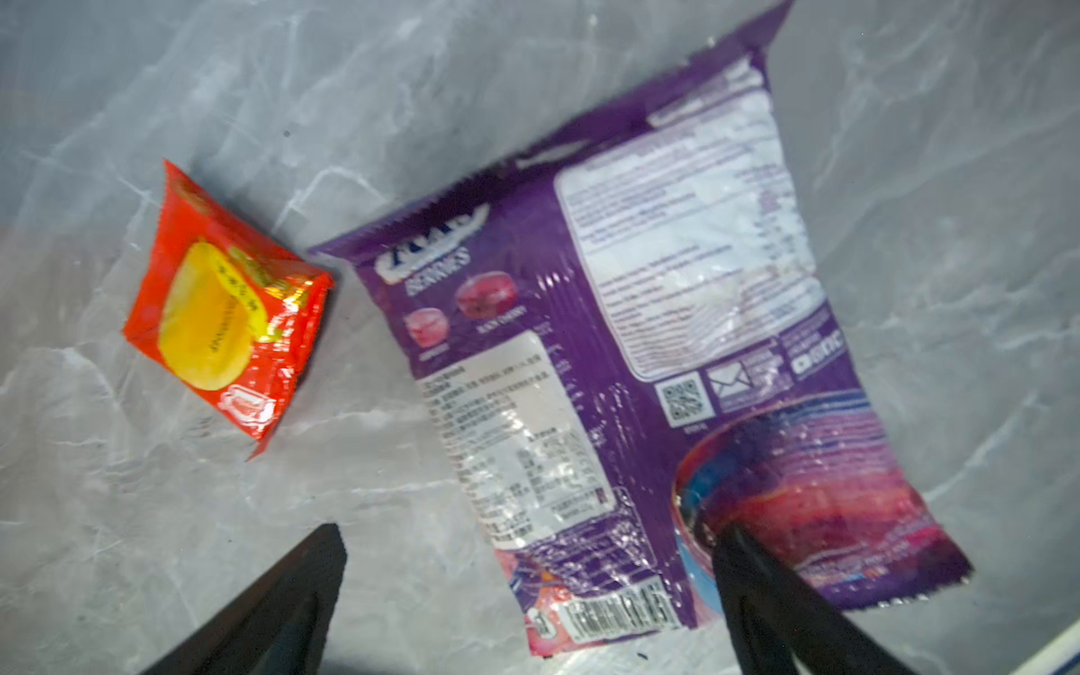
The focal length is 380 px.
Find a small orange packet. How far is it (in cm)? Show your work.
Location: (230, 303)
Opposite edges: (168, 370), (264, 235)
Apparent size = sqrt((264 - 168)^2 + (370 - 235)^2) = 166 px
True size ≈ 7.4 cm
Depth = focal length * true size / apparent size = 380 * 7.4 / 166 = 16.9 cm
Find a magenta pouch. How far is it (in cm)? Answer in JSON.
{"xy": [598, 293], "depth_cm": 9.9}
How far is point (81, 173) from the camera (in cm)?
20.8
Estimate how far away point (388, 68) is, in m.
0.158
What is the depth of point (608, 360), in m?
0.103
